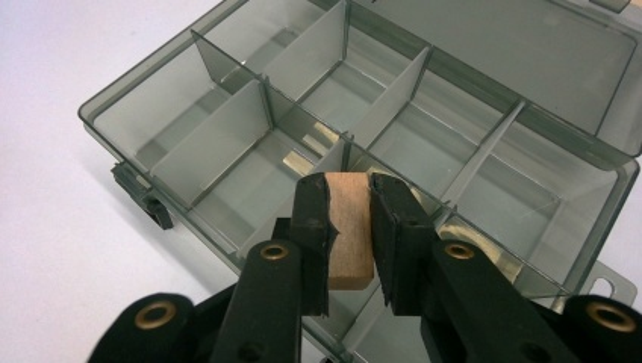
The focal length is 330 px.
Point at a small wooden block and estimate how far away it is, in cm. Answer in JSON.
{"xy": [350, 233], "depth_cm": 9.4}
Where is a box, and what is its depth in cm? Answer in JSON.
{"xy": [250, 142], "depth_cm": 17.4}
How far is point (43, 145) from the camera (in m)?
0.179
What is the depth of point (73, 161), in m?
0.176
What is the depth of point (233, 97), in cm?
13.9
